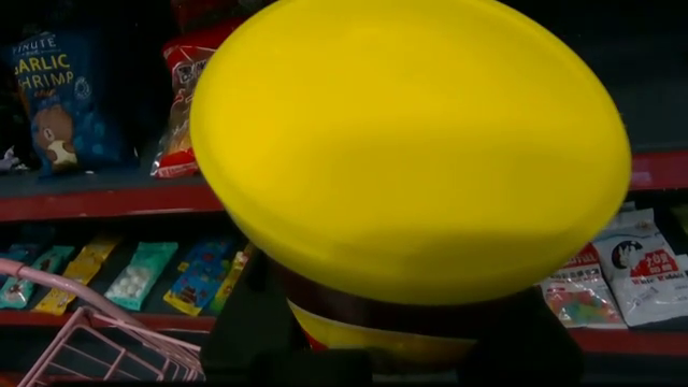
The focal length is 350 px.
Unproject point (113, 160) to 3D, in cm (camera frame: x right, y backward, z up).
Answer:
(-41.7, -60.4, 7.2)

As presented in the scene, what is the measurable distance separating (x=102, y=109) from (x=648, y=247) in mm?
1055

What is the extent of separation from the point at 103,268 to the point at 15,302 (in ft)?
0.750

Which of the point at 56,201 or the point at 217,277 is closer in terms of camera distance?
the point at 56,201

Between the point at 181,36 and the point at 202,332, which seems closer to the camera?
the point at 181,36

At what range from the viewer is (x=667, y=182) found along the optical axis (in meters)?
0.371

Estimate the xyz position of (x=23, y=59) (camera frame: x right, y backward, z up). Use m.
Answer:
(-0.579, -0.604, 0.252)

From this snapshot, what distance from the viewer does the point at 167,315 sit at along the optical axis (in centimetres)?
85.5

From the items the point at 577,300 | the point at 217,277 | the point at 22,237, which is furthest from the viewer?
the point at 22,237

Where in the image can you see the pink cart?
(97, 344)

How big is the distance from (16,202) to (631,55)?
104.3 centimetres

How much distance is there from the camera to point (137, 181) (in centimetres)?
55.3

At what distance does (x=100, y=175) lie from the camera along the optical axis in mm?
602

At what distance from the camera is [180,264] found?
932 millimetres

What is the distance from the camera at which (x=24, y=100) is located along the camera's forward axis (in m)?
0.639

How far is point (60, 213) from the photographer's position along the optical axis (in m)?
0.581

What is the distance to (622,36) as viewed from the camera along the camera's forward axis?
1.853 feet

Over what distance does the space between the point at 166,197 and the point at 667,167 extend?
0.631 m
